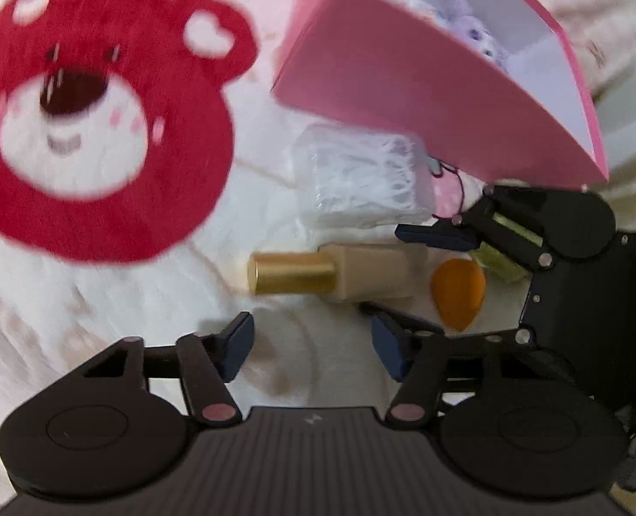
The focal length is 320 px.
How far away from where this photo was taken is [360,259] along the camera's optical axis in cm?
17.6

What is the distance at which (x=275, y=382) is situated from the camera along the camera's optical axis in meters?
0.17

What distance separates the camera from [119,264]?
14.1 cm

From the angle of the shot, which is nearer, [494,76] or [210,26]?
[494,76]

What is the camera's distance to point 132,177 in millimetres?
148

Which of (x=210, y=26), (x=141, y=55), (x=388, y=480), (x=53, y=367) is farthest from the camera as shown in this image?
(x=210, y=26)

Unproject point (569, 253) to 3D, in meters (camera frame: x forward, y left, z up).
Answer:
(0.121, -0.122, 0.000)

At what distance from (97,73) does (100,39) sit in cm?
3.1

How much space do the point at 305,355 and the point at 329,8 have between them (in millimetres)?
177

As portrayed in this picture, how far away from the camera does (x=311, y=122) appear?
20.0cm

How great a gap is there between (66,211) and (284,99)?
145mm

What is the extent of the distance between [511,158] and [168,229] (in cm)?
24.0

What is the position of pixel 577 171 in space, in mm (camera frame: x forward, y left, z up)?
(194, -216, 68)

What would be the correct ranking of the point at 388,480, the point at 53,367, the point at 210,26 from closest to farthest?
the point at 388,480
the point at 53,367
the point at 210,26

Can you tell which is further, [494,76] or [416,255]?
[416,255]

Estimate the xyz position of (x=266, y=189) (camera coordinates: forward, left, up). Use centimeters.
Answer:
(18.2, 2.9, 3.9)

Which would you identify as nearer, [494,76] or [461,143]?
[494,76]

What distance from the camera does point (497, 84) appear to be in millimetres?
131

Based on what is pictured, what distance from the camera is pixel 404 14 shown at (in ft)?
0.33

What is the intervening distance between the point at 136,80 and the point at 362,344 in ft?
0.71

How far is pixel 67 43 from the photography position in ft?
0.41

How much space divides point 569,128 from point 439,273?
22.1 centimetres

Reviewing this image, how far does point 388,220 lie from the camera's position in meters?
0.21
